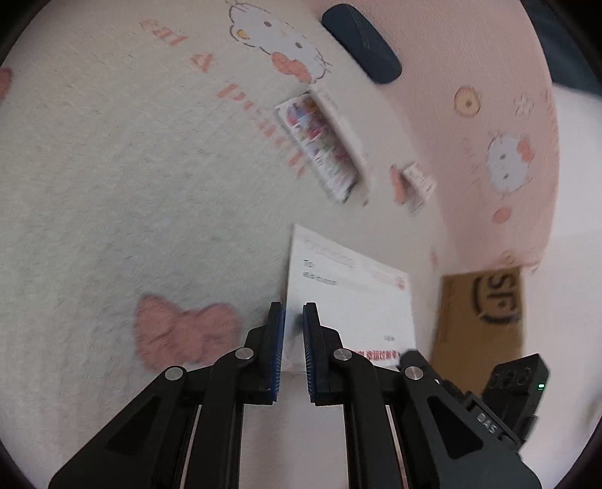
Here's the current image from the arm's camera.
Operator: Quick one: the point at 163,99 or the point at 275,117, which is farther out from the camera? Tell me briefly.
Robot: It's the point at 275,117.
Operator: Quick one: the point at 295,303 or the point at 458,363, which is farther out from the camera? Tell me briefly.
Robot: It's the point at 458,363.
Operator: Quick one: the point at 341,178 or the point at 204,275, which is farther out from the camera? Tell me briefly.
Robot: It's the point at 341,178.
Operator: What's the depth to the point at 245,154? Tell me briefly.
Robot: Depth: 12.4 cm.
